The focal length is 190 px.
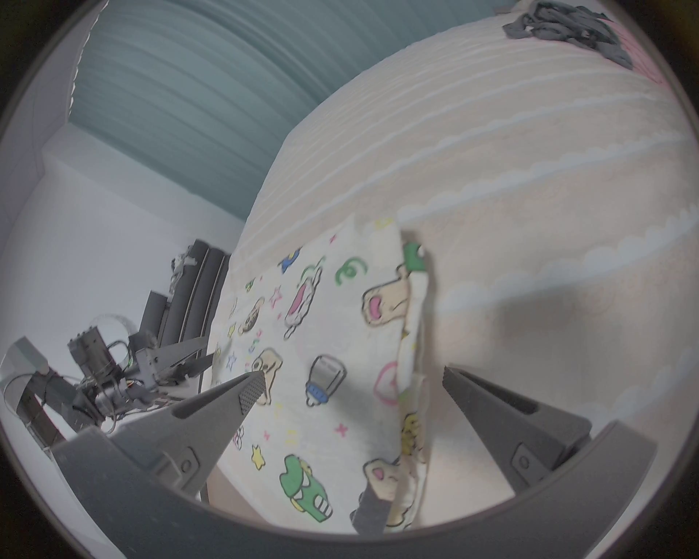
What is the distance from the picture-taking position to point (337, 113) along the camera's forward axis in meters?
0.441

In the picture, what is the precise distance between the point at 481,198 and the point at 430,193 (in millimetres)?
43

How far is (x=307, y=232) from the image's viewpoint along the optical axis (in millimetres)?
248

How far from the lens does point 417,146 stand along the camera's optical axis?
17.3 centimetres

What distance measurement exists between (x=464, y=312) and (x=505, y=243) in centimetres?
4.9

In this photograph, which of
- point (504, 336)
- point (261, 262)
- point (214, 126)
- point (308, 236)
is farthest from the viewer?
point (214, 126)

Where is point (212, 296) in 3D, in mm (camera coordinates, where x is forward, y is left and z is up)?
(1555, 1302, -155)

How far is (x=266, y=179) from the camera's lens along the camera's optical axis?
66.7 centimetres

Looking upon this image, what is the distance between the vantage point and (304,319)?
5.17 inches

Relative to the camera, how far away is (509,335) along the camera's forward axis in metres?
0.077

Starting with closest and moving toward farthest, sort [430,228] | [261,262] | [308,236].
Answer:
1. [430,228]
2. [308,236]
3. [261,262]

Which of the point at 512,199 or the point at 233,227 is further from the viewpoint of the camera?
the point at 233,227

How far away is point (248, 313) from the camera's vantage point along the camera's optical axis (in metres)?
0.204

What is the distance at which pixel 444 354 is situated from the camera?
96 millimetres

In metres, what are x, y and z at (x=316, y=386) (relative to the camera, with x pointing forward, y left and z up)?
(0.106, 0.020, -0.065)

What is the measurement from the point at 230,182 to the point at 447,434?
2.153 metres

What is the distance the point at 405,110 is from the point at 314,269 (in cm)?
28.8

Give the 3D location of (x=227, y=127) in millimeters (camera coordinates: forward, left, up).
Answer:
(1061, 956, 1198)

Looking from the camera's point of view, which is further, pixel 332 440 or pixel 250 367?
pixel 250 367

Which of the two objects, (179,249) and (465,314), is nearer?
(465,314)

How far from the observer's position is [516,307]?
7.9cm

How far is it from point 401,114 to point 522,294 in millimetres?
295

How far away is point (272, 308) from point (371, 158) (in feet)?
0.712
